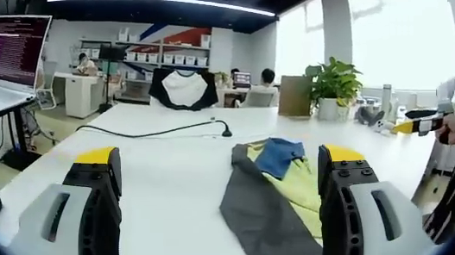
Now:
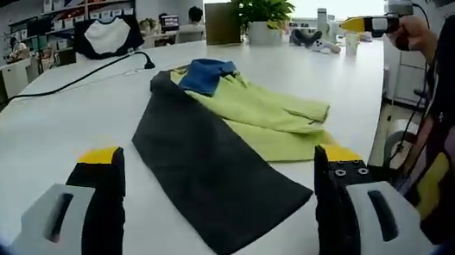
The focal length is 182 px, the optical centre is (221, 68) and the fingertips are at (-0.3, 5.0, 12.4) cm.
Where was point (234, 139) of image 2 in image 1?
[296, 219]
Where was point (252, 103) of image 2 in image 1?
[314, 190]
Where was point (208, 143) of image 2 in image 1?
[276, 218]
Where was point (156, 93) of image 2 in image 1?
[237, 169]
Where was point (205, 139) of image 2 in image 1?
[275, 217]
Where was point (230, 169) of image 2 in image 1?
[291, 238]
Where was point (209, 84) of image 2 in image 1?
[281, 167]
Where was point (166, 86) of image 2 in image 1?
[245, 163]
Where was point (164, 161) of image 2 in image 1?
[243, 227]
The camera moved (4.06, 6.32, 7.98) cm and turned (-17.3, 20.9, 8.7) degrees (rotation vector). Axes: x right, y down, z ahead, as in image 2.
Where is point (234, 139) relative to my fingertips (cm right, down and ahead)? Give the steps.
Same point in image 1: (296, 219)
Lens distortion: too large to triangulate
Estimated depth ≈ 18.7 cm
Right of the camera ≈ 1.4 cm
Down from the camera ≈ 7.7 cm
Offset = (right, down, depth) − fingertips = (1.4, 7.7, 18.7) − (-0.3, 5.0, 12.4) = (1.7, 2.7, 6.3) cm
Between the fingers? no
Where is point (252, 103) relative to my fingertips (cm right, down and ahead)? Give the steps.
Same point in image 1: (314, 190)
Lens distortion: too large to triangulate
Estimated depth ≈ 26.8 cm
Right of the camera ≈ 4.7 cm
Down from the camera ≈ 5.3 cm
Offset = (right, down, depth) − fingertips = (4.7, 5.3, 26.8) − (-0.3, 5.0, 12.4) = (5.0, 0.3, 14.4) cm
Between the fingers? no
